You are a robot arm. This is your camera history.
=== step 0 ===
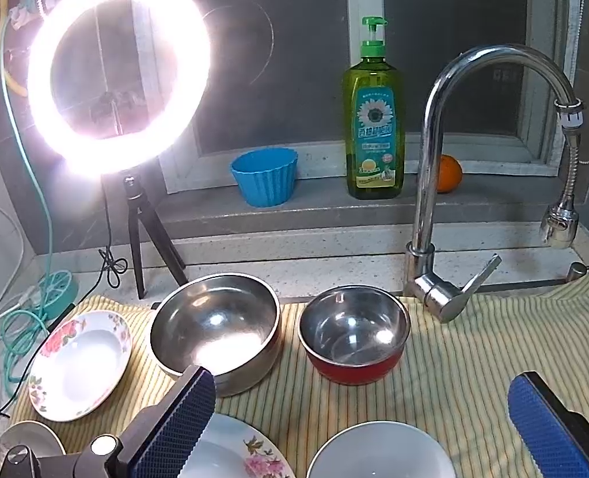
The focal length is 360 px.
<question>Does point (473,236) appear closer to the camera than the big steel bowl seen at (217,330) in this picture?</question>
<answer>Nope</answer>
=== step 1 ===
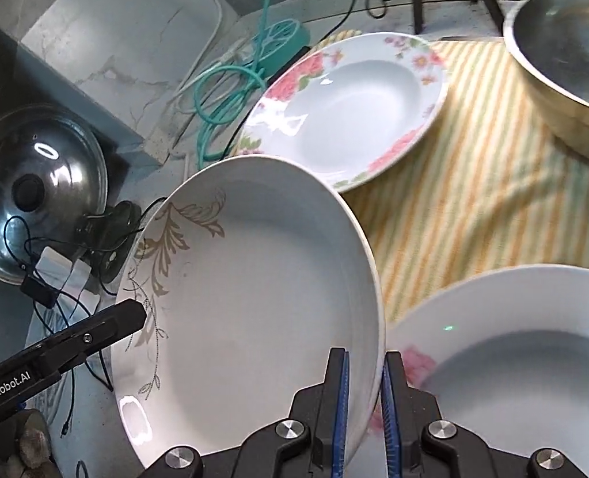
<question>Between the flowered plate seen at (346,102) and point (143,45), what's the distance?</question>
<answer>It's about 38.2 cm.</answer>
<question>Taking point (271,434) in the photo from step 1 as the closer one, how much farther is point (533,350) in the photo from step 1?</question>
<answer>That's about 5.4 cm.</answer>
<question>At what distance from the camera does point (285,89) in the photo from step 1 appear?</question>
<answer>Depth: 31.3 cm.</answer>
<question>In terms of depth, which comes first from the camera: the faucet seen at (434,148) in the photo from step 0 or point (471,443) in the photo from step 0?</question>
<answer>Point (471,443) in the photo from step 0, by the look of it.</answer>
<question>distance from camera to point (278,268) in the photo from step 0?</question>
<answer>Depth: 57.7 cm.</answer>
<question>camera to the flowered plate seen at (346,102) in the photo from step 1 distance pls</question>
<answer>The camera is 29.1 cm from the flowered plate seen at (346,102) in the photo from step 1.</answer>
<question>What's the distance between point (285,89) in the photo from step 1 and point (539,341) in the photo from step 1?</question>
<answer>About 28.9 cm apart.</answer>
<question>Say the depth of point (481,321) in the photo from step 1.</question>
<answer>Around 14.2 cm.</answer>
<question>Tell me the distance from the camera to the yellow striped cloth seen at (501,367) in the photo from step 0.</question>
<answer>It's roughly 31.5 cm from the lens.</answer>
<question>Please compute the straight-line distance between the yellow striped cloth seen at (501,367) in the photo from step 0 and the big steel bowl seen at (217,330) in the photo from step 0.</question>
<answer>About 31.8 cm, straight-line.</answer>
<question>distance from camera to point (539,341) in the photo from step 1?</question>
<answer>Point (539,341) in the photo from step 1 sits about 12.6 cm away.</answer>
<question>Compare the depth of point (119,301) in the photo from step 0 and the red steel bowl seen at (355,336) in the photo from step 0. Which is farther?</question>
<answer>The farther one is point (119,301) in the photo from step 0.</answer>
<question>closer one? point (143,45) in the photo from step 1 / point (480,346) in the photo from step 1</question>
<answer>That would be point (480,346) in the photo from step 1.</answer>
